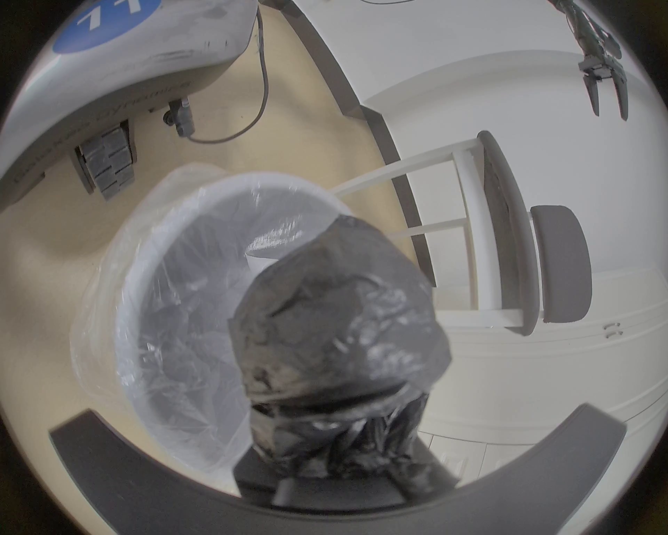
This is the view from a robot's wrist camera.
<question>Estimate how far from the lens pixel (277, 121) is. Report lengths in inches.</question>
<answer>15.4</answer>
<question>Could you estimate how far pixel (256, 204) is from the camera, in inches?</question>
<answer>4.3</answer>
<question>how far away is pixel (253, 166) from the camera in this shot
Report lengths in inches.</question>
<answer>13.3</answer>
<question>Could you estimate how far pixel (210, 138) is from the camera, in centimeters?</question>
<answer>26.1</answer>
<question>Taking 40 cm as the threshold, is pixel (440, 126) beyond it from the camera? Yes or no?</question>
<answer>yes</answer>
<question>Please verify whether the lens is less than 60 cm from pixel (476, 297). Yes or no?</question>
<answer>yes</answer>
